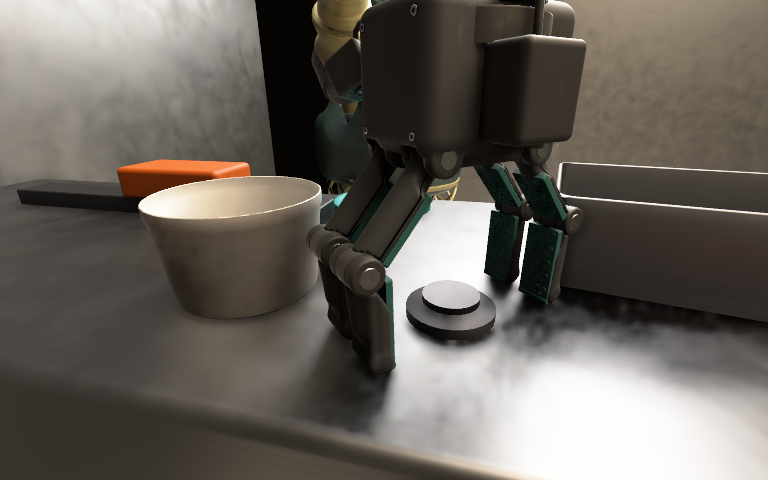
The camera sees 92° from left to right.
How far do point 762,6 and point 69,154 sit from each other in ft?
9.16

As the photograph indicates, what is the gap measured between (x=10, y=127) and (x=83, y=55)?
0.18 meters

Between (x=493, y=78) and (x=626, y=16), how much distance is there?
2420 mm

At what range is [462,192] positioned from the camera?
2.45m

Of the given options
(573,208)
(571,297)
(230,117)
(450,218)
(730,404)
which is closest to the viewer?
(730,404)

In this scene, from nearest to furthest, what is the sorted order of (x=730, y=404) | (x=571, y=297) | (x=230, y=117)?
(x=730, y=404)
(x=571, y=297)
(x=230, y=117)

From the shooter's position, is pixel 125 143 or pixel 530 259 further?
pixel 125 143

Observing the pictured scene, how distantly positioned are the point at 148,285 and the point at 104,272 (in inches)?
1.92

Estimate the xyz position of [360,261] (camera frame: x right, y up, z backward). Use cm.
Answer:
(-0.9, -0.8, -14.1)

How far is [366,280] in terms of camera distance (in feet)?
0.47

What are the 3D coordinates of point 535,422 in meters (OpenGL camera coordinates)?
(0.057, -0.069, -0.140)

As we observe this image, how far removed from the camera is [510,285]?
24.1 centimetres

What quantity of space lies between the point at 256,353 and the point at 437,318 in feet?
0.30

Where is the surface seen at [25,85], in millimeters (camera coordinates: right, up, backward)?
(-548, 236, -564)

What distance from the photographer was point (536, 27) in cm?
13.1

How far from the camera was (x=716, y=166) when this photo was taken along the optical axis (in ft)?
6.71

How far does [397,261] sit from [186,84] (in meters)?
0.85

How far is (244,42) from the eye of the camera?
1058mm

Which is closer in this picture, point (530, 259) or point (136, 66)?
point (530, 259)

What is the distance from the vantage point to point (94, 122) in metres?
0.67

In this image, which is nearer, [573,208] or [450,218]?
[573,208]

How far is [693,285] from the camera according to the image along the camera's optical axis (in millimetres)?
204

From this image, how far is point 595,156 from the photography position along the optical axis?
7.139 feet
